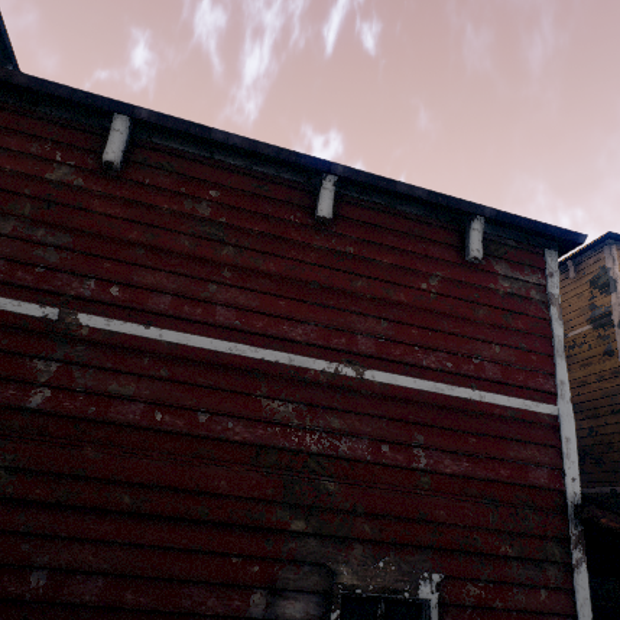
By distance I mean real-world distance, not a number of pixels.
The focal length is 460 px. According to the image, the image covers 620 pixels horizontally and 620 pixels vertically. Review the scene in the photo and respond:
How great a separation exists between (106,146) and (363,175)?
2564 millimetres

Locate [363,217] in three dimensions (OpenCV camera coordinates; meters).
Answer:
(0.57, -0.99, 5.11)

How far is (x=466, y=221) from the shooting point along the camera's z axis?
18.0ft

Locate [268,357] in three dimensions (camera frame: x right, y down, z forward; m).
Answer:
(-0.39, 0.44, 4.20)

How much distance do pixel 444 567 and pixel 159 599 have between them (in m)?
2.39

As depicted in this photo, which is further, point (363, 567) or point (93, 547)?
point (363, 567)

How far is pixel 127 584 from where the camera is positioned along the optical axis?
128 inches

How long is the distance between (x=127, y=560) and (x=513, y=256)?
5000 millimetres

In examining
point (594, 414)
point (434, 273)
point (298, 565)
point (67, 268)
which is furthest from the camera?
point (594, 414)

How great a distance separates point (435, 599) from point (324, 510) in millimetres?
1185

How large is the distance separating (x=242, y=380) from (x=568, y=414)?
3.46m

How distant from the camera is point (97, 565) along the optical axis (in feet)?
10.6

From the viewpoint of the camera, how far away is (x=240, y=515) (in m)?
3.63

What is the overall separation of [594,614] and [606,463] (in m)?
6.84

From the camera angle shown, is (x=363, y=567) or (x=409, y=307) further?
(x=409, y=307)

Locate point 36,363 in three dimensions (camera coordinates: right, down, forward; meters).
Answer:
(-2.21, 0.43, 3.63)

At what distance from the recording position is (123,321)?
12.9ft

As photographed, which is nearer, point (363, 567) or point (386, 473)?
point (363, 567)

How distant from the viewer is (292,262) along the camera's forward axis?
466 cm

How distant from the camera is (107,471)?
3468 millimetres

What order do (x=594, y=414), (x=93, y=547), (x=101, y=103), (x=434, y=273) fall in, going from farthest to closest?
(x=594, y=414), (x=434, y=273), (x=101, y=103), (x=93, y=547)

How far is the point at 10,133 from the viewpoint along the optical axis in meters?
4.30

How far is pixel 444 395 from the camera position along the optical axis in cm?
459
